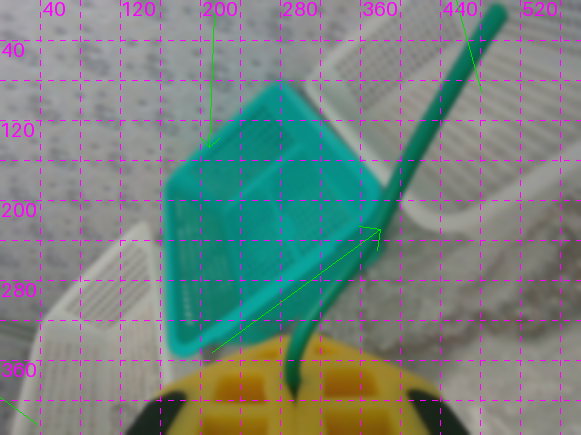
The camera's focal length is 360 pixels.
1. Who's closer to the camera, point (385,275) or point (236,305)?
point (385,275)
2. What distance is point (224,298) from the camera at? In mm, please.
about 458 mm
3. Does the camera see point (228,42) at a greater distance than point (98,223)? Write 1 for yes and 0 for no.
0
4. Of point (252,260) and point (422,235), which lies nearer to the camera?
point (422,235)
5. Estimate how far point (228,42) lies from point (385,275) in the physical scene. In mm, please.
about 387 mm
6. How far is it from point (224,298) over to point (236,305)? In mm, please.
about 20 mm
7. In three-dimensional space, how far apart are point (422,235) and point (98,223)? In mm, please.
about 599 mm
